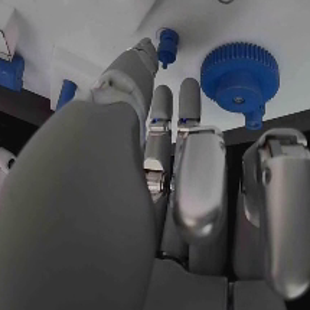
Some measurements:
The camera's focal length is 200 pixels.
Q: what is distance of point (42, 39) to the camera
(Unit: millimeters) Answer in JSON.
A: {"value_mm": 147}
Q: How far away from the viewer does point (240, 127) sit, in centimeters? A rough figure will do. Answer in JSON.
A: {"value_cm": 23}
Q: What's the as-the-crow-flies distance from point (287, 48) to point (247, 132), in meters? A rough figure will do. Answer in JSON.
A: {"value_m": 0.13}
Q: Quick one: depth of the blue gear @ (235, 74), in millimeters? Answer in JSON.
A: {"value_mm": 123}
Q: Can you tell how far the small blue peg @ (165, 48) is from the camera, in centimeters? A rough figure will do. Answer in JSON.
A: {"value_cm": 12}
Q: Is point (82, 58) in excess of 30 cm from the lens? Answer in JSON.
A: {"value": false}
